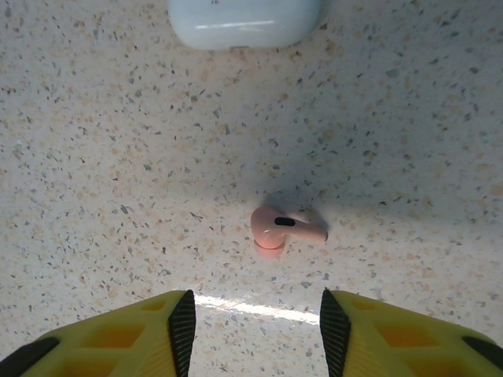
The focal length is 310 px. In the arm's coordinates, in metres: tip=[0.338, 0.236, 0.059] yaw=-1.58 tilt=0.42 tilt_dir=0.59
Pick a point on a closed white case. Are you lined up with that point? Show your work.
Closed white case: at (244, 19)
Going straight down, the gripper lands at: (282, 256)
Offset right in the picture ~ -0.010 m
Offset up in the picture ~ 0.094 m
Picture right, in the arm's axes = (cos(yaw), sin(yaw)) = (cos(-1.58), sin(-1.58)) = (-0.009, -1.000)
Picture up, in the arm's axes = (-sin(yaw), cos(yaw)) = (1.000, -0.009)
Move = offset right * picture right + offset up * picture up = -0.010 * (-0.009, -1.000) + 0.094 * (1.000, -0.009) = (0.094, 0.009) m
Goal = tip + move = (0.338, 0.236) + (0.094, 0.009) = (0.432, 0.245) m
Length of the move = sqrt(0.094**2 + 0.009**2) = 0.094 m
Lined up (within 0.02 m)? 0.094 >= 0.02, so no
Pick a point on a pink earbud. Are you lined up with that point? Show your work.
Pink earbud: at (283, 229)
Going straight down, the gripper lands at: (282, 256)
Offset right in the picture ~ 0.001 m
Offset up in the picture ~ 0.015 m
Picture right, in the arm's axes = (cos(yaw), sin(yaw)) = (cos(-1.58), sin(-1.58)) = (-0.009, -1.000)
Picture up, in the arm's axes = (-sin(yaw), cos(yaw)) = (1.000, -0.009)
Move = offset right * picture right + offset up * picture up = 0.001 * (-0.009, -1.000) + 0.015 * (1.000, -0.009) = (0.015, -0.001) m
Goal = tip + move = (0.338, 0.236) + (0.015, -0.001) = (0.353, 0.235) m
Length of the move = sqrt(0.015**2 + (-0.001)**2) = 0.015 m
Lined up (within 0.02 m)? 0.015 < 0.02, so yes
